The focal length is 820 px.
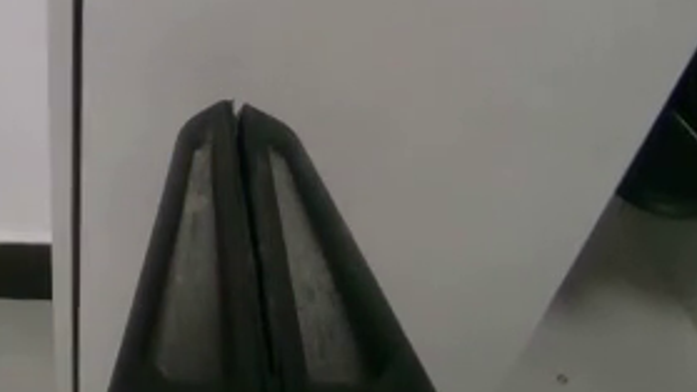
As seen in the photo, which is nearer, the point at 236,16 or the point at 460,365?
the point at 236,16

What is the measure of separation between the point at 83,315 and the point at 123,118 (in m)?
0.067

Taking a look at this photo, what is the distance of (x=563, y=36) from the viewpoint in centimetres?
18.1

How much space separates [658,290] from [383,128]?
0.305 m

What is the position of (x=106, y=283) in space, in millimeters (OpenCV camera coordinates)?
(-60, 22, 198)

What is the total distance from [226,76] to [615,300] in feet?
1.054

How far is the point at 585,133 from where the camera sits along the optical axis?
20.5 cm

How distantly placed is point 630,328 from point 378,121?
0.284 metres

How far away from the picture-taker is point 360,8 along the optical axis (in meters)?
0.163

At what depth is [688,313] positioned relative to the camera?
44.0 cm

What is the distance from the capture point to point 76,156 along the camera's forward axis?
0.555ft

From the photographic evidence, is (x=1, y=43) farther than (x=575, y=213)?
Yes

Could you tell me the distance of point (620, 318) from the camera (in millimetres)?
430

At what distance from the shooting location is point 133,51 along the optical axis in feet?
0.507

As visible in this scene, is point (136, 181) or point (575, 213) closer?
point (136, 181)

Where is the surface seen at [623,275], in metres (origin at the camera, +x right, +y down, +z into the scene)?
(0.134, 0.039, 0.451)

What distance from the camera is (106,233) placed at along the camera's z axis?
18.6 cm
